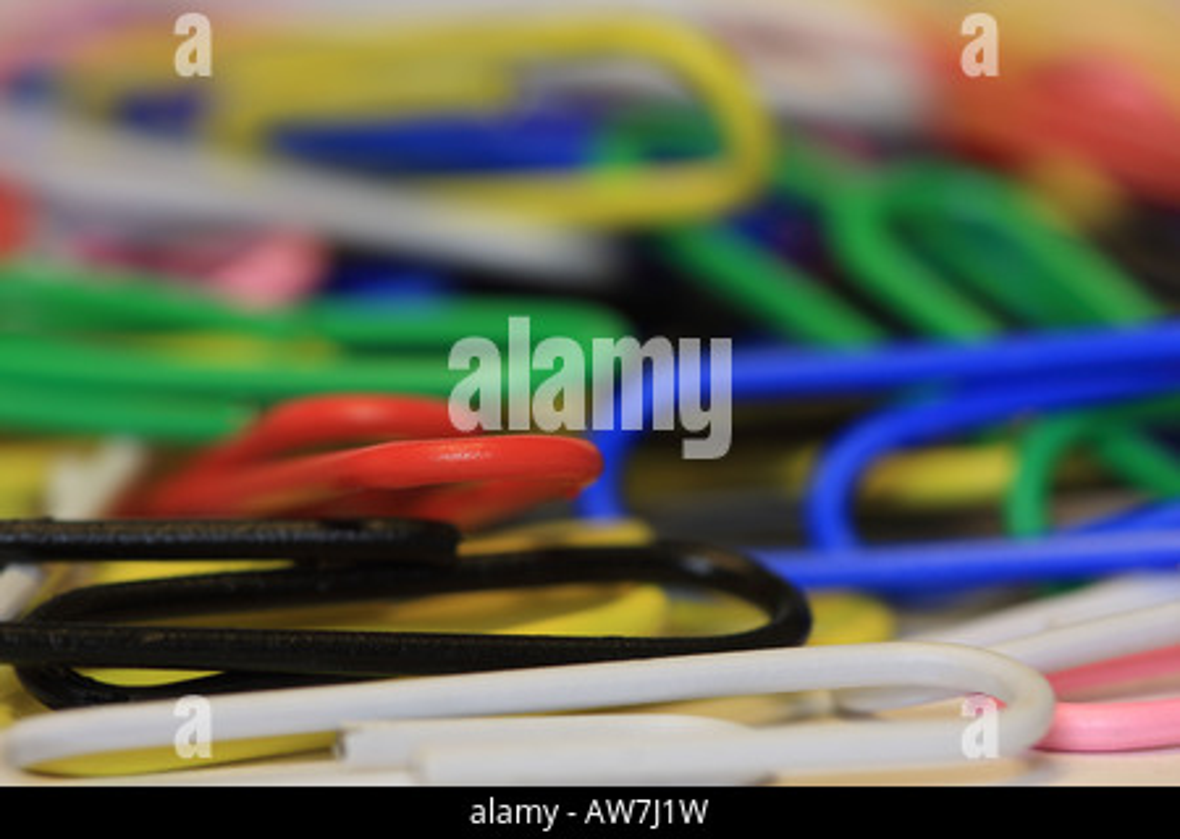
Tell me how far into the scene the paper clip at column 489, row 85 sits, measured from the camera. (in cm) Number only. 9
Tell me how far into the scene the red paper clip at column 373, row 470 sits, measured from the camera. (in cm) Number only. 6
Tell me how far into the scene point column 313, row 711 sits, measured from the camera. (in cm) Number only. 6
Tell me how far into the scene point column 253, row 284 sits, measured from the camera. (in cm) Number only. 9
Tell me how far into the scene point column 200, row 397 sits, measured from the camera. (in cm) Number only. 8
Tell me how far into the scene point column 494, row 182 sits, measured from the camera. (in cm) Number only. 9
